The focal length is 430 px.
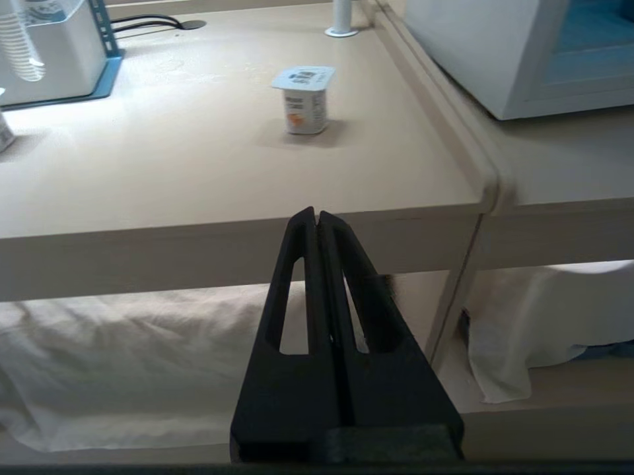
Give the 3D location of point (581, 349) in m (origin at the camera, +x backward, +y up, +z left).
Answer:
(-0.811, -0.202, -0.473)

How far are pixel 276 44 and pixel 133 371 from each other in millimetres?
622

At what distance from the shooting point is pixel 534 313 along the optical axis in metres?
0.744

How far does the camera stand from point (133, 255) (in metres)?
0.415

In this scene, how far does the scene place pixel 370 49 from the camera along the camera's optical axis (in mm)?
704

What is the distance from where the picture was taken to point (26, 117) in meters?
0.561

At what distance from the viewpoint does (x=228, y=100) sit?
584 mm

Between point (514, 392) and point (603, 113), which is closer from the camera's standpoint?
point (603, 113)

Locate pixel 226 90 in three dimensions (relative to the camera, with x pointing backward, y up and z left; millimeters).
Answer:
(-608, 210, 130)

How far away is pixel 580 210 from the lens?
17.14 inches

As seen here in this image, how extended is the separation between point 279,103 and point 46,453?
0.736m

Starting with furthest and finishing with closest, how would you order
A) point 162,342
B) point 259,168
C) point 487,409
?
point 487,409 → point 162,342 → point 259,168

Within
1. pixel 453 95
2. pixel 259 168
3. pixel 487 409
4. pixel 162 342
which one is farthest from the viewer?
pixel 487 409

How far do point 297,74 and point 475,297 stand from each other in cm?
54.3

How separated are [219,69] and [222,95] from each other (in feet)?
0.323

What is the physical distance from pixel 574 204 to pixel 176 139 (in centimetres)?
43.3

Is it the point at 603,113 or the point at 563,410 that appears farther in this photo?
the point at 563,410

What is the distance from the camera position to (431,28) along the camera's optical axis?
0.633 meters

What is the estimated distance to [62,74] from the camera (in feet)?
1.874

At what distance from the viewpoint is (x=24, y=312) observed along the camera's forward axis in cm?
70.0

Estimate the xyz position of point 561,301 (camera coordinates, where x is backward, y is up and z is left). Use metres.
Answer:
(-0.732, -0.105, -0.395)

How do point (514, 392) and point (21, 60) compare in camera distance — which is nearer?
point (21, 60)

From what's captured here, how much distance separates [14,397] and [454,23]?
0.931 m
